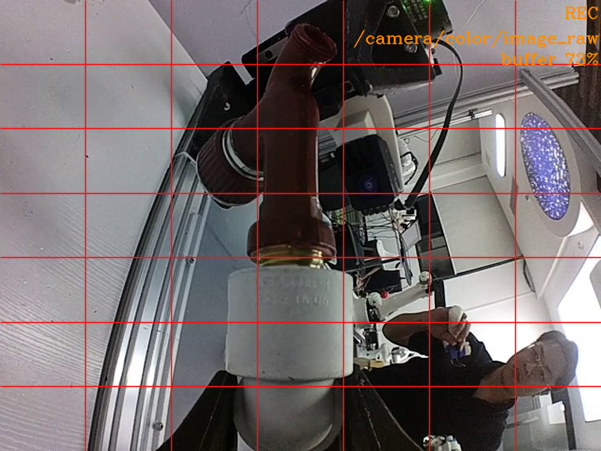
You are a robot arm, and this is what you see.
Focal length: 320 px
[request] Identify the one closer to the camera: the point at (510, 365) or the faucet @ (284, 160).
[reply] Should be the faucet @ (284, 160).
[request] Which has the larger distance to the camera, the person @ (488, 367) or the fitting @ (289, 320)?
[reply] The person lies farther out.
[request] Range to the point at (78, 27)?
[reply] 341 mm or so.
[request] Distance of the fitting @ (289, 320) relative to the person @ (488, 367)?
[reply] It comes to 1017 mm.
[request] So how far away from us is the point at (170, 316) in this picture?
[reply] About 399 mm from the camera.
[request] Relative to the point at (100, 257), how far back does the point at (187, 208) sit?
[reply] The point at (187, 208) is 164 mm farther back.
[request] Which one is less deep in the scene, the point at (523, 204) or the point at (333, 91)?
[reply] The point at (333, 91) is nearer the lens.
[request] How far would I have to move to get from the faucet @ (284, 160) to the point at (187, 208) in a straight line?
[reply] They're about 424 mm apart.
